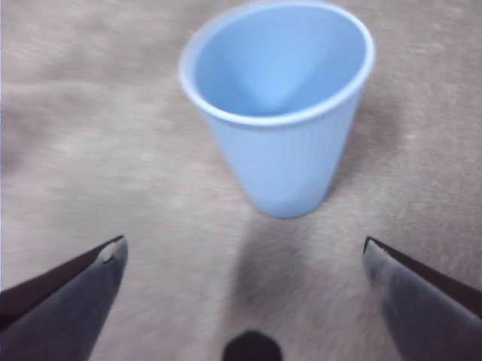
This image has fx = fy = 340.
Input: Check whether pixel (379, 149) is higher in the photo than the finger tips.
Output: Yes
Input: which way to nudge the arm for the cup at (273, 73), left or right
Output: Right
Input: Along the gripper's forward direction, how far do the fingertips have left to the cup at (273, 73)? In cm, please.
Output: ~8.7cm
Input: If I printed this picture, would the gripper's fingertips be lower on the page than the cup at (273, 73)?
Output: Yes
